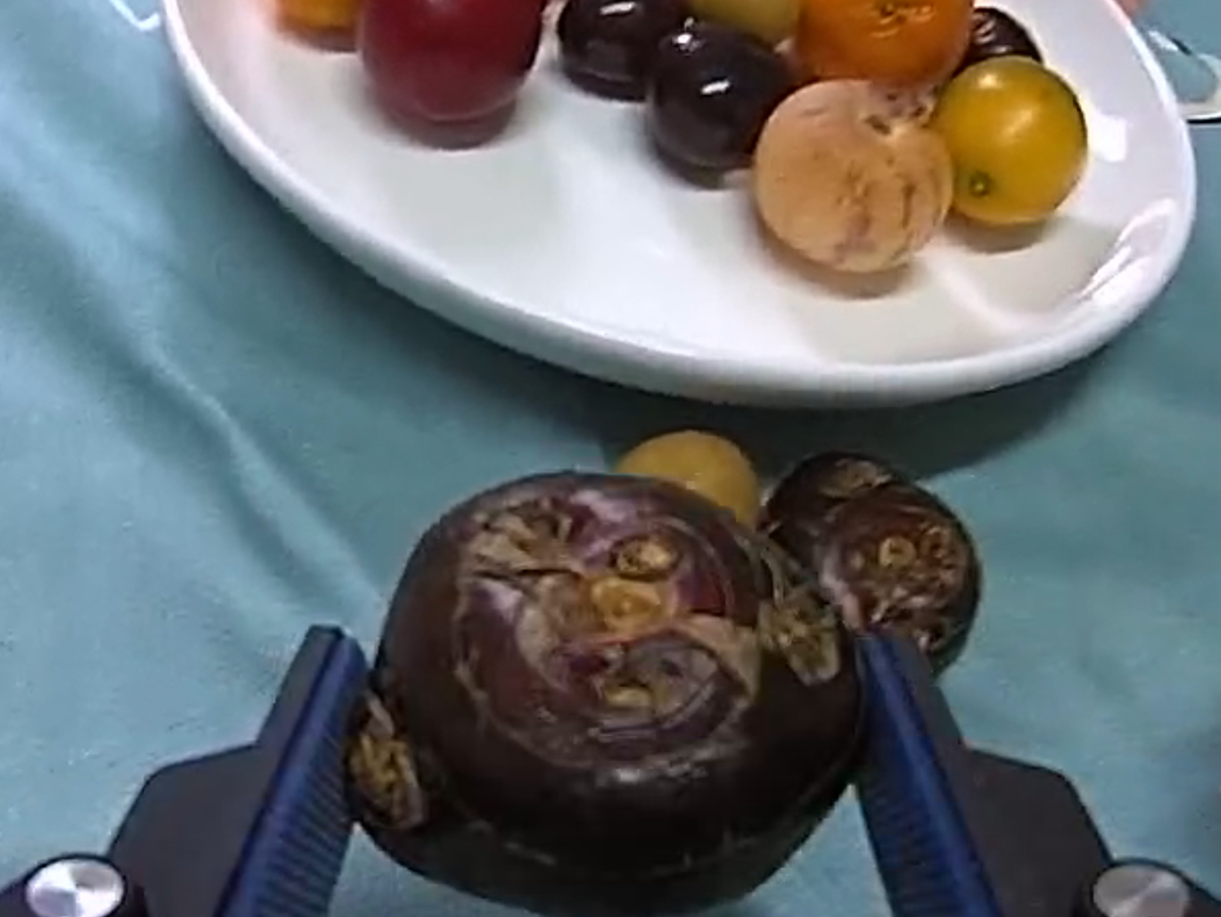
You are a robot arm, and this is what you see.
In this picture, how far from the camera is the big dark purple fruit @ (609, 718)? -> 10.2 centimeters
In this picture, how far from the camera is the white plate? -> 26.1 centimeters
The big dark purple fruit @ (609, 718) less wide than 10 centimeters? (Y/N) -> Y
